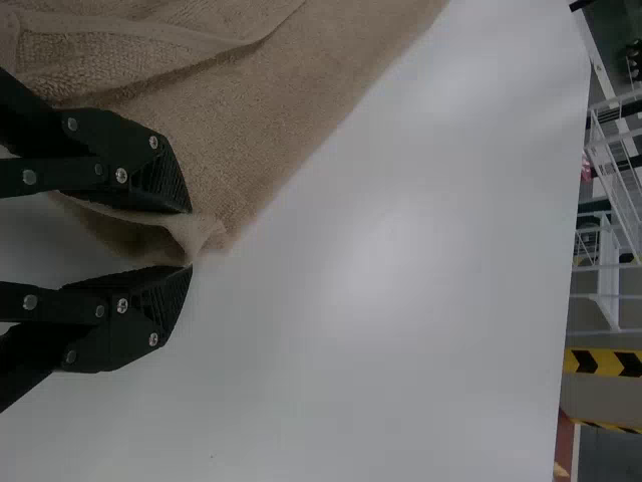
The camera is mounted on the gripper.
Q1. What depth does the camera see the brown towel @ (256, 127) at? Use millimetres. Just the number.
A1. 260

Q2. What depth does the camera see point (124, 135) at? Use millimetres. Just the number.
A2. 146

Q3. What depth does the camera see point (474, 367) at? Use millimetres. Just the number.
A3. 379

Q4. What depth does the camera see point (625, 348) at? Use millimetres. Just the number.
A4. 1908

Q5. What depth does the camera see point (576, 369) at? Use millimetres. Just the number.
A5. 2041

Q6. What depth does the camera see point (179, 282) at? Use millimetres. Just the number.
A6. 172

